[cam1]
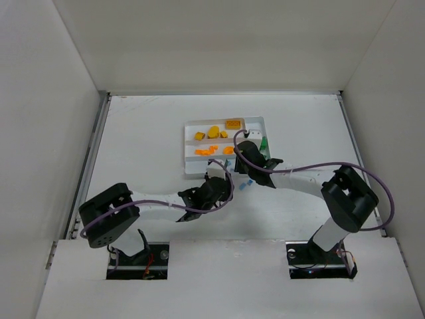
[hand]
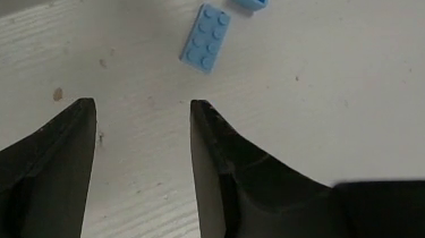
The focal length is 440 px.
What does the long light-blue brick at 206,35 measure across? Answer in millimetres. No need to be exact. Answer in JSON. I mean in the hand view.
{"result_mm": 17}

